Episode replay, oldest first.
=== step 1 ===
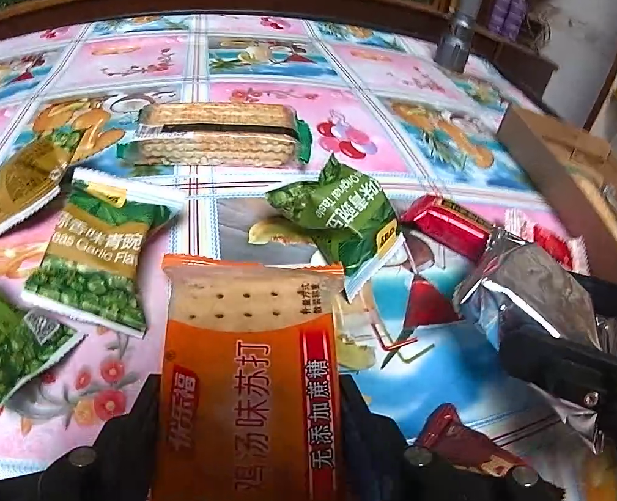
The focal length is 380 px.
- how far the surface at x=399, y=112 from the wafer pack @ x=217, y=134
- ~17.8 cm
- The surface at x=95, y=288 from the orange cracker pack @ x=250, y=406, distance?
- ~7.1 cm
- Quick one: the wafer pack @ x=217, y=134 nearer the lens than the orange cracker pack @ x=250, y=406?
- no
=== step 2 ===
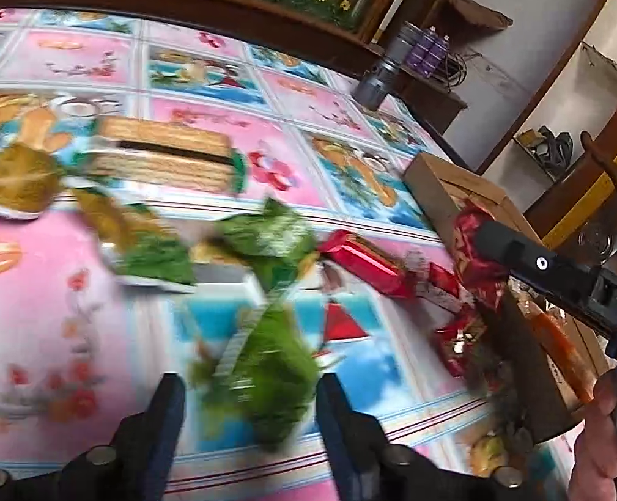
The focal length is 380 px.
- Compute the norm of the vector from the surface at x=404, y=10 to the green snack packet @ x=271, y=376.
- ~175.5 cm
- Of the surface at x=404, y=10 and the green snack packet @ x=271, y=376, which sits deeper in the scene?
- the surface at x=404, y=10
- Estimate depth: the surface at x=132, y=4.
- ~86.5 cm
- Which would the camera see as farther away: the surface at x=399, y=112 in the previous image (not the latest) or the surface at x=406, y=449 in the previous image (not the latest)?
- the surface at x=399, y=112 in the previous image (not the latest)
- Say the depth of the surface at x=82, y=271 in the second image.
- ~15.2 cm
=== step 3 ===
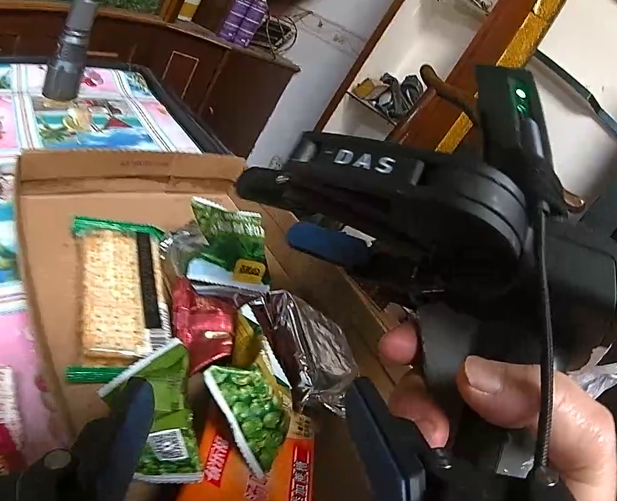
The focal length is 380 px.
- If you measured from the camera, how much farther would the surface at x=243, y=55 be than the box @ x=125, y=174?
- ~101.0 cm
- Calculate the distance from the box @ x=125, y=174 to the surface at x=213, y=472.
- ~22.8 cm
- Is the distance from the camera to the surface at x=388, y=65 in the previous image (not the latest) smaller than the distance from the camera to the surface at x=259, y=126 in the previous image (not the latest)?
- no
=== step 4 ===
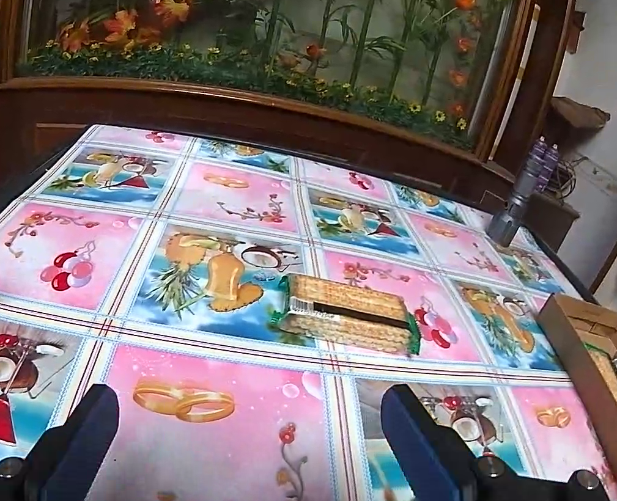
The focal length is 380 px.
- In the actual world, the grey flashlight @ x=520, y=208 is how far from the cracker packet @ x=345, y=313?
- ~42.6 cm
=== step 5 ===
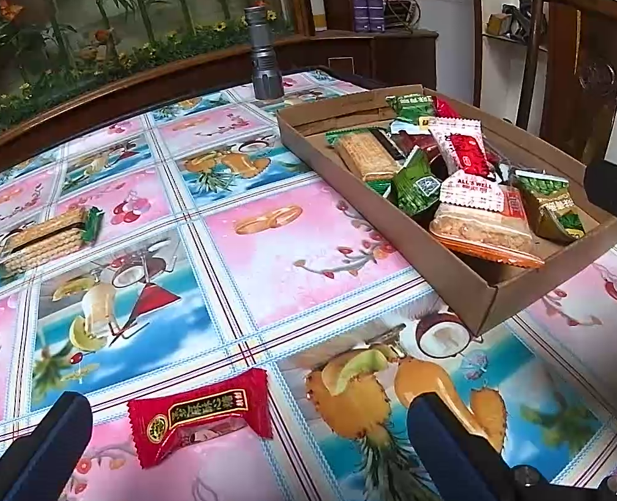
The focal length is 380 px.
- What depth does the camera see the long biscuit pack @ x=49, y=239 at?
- ~26.5 cm
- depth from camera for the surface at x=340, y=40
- ~135.2 cm
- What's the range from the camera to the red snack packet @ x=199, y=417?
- ~14.3 cm
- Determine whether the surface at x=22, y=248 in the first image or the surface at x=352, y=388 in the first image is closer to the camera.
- the surface at x=352, y=388 in the first image
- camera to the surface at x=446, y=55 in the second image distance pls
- ~144.4 cm
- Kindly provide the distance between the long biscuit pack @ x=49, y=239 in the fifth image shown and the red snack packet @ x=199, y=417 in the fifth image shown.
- ~22.9 cm
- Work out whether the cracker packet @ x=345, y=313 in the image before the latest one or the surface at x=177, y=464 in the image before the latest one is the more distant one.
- the cracker packet @ x=345, y=313 in the image before the latest one
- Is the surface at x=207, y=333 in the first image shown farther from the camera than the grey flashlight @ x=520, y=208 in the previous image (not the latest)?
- no
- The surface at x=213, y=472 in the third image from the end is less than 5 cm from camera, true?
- no
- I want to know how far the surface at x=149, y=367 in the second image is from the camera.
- ~14.0 cm
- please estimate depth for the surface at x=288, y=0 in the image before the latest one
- ~104.7 cm
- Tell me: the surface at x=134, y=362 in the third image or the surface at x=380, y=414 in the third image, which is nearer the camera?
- the surface at x=380, y=414 in the third image
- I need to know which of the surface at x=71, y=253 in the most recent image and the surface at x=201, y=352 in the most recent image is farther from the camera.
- the surface at x=71, y=253 in the most recent image
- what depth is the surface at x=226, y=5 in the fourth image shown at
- ~100.1 cm
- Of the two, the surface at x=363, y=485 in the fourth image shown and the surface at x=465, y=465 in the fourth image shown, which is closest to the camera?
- the surface at x=465, y=465 in the fourth image shown
